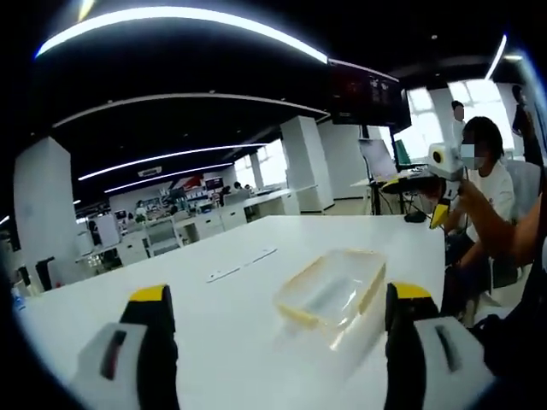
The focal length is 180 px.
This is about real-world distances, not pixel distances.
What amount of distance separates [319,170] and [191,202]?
435.3cm

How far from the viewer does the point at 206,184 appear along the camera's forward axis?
17.722 feet

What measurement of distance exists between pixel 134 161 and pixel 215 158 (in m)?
3.062

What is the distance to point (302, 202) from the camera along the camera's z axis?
4.768 m

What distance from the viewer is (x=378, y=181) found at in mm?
802

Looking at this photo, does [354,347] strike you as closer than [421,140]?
Yes

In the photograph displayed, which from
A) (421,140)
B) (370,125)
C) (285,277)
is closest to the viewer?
(285,277)

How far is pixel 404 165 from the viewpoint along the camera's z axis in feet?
4.435

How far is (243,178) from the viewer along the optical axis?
6.212 m

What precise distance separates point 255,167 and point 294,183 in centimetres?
187.9

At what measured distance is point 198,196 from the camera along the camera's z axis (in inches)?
232.89

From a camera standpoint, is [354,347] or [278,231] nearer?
[354,347]

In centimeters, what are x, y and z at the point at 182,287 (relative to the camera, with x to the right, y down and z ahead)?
(-30.8, 26.9, 47.8)

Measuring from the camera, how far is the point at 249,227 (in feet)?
3.751

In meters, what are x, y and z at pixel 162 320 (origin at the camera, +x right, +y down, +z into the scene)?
(-0.058, 0.059, 0.062)

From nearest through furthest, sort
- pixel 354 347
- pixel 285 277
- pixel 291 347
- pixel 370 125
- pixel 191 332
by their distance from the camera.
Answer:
pixel 354 347, pixel 291 347, pixel 191 332, pixel 285 277, pixel 370 125

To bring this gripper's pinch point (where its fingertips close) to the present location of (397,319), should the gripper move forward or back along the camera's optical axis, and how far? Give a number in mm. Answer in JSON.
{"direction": "back", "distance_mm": 72}

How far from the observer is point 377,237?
552 mm

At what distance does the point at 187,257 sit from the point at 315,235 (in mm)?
616

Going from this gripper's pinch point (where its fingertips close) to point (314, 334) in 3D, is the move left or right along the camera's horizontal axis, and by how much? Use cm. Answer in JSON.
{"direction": "right", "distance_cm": 6.4}

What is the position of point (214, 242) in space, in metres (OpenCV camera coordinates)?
(-0.368, 0.219, 0.978)

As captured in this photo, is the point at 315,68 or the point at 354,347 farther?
the point at 315,68

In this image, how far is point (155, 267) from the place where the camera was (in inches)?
26.96

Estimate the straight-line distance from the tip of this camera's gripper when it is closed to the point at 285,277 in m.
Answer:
0.371

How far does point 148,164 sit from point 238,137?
3252 mm

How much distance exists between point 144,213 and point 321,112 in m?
6.146

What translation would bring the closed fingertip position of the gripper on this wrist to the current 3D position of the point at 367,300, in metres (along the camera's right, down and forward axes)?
(0.124, 0.081, 0.074)
